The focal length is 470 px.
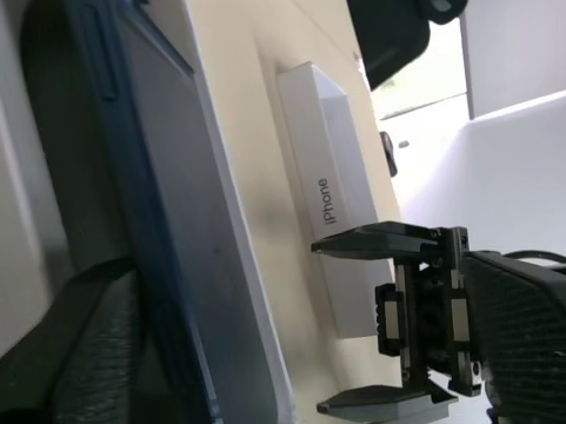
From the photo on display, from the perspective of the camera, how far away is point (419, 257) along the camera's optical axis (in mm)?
228

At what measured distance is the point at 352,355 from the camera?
32.4 cm

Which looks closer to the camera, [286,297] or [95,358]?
[95,358]

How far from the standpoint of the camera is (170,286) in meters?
0.083

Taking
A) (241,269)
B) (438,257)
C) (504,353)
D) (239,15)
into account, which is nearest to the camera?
(504,353)

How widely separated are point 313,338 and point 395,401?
0.085 meters

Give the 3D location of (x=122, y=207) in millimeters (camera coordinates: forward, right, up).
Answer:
(77, -27, 1)

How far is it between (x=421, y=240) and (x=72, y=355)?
18.2 cm

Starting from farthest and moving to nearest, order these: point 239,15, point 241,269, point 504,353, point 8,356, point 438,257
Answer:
point 239,15
point 438,257
point 241,269
point 504,353
point 8,356

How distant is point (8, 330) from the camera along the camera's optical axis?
89 mm

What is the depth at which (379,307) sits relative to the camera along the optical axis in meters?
0.247

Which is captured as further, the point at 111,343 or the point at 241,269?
the point at 241,269

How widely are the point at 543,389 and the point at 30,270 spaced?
3.64 inches

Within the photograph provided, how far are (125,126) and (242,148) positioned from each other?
0.548 feet

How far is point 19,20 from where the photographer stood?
0.299 ft

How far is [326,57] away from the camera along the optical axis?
0.502 metres

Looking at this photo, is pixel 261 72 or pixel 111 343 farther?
pixel 261 72

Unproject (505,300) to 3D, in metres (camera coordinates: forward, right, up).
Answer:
(0.083, 0.040, -0.016)

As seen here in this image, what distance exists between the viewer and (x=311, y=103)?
0.318m

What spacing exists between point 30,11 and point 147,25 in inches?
0.92

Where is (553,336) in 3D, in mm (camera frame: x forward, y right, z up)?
(69, 41, -19)

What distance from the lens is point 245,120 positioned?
0.258 m

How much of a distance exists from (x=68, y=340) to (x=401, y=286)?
203mm
